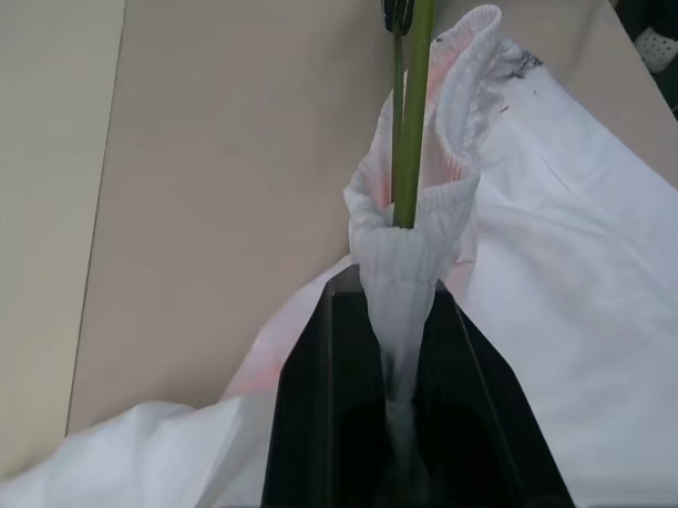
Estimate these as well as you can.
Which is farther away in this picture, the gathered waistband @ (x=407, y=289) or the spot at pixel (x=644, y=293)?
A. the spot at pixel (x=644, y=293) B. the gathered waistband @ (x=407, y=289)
A
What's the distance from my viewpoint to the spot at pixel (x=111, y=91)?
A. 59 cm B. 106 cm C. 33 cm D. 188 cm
C
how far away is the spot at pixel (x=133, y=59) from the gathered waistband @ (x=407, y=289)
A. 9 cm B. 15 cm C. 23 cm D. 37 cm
D
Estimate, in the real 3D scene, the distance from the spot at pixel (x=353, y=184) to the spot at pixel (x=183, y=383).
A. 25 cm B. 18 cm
B
